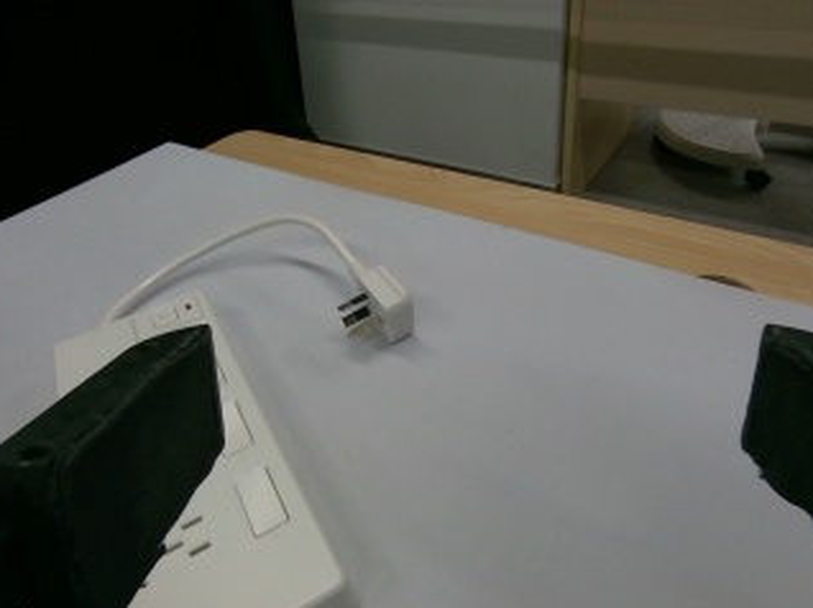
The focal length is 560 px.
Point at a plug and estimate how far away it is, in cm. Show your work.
Location: (377, 310)
Opposite edges: (375, 266), (375, 330)
Size in the image = 330 - 266 = 64 px
Physical size ≈ 3.6 cm
Distance from the camera = focal length · physical size / size in the image = 560 · 3.6 / 64 = 31.5 cm
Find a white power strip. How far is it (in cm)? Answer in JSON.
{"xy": [249, 558], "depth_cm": 20.1}
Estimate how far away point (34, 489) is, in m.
0.056
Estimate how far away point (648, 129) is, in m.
1.952
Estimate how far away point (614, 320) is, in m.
0.319
